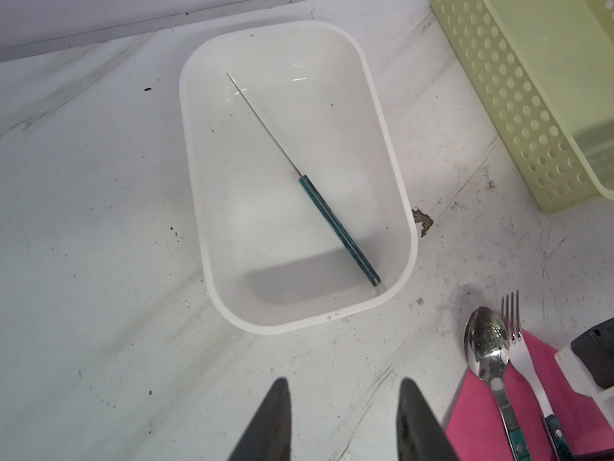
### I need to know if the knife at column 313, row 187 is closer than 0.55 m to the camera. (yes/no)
yes

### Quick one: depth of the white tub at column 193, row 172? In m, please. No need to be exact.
about 0.28 m

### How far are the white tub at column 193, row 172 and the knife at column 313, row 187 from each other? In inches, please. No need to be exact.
about 4 in

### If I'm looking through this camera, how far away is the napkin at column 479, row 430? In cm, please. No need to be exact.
about 28 cm

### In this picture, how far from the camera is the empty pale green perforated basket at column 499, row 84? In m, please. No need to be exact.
about 0.31 m

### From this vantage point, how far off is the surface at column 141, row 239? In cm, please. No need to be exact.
about 34 cm

